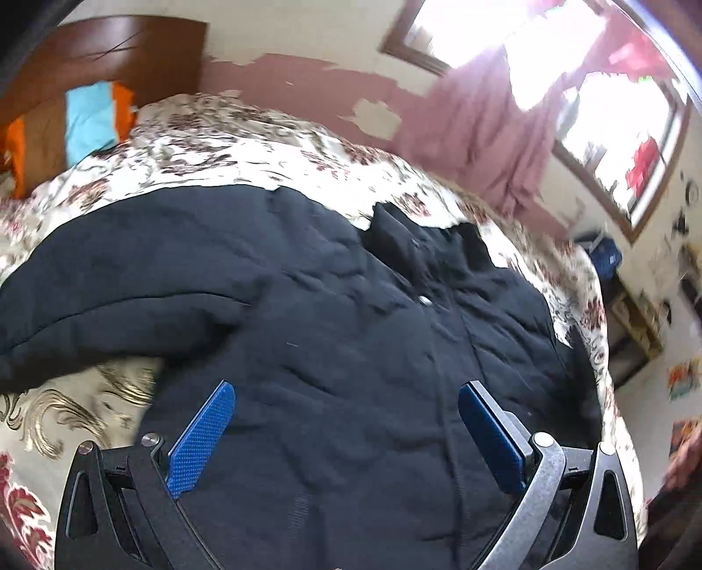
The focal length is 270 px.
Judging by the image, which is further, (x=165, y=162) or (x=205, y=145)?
(x=205, y=145)

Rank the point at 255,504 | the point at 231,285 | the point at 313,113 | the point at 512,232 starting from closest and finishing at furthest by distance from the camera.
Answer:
the point at 255,504, the point at 231,285, the point at 512,232, the point at 313,113

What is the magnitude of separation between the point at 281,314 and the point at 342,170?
1.480 feet

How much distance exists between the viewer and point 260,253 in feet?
0.711

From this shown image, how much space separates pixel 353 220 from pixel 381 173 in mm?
430

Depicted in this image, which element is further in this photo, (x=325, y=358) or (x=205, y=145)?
(x=205, y=145)

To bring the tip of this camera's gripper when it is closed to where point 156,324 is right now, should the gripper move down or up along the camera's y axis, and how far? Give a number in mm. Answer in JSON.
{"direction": "up", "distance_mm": 23}

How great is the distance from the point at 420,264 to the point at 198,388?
0.323 meters

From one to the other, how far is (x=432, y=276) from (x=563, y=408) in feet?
0.886

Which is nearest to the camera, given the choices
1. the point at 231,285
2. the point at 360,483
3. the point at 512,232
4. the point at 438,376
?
the point at 360,483

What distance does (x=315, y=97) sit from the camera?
37.36 inches

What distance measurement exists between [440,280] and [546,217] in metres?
1.197

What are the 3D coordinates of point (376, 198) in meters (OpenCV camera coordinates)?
(0.062, -0.221, 0.527)

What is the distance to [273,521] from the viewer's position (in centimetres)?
11.5

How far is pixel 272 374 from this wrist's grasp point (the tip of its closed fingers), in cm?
6.8

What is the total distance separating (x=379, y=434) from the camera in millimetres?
186

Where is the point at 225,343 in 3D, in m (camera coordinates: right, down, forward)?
(-0.083, 0.026, 0.172)

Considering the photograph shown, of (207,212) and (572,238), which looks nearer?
(207,212)

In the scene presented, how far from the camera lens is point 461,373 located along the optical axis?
0.256m

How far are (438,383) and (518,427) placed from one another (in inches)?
6.99

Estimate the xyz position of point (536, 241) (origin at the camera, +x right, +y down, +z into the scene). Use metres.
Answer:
(0.899, -0.304, 1.027)

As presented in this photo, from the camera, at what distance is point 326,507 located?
5.30 inches

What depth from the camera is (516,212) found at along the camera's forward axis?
3.556 feet

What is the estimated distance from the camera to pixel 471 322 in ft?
1.058

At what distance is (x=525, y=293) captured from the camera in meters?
0.371

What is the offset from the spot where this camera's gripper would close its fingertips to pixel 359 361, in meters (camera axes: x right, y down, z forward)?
(0.011, 0.011, 0.091)

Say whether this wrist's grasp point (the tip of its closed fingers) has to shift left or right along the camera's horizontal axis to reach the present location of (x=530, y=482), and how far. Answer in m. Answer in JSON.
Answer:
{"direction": "right", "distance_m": 0.048}
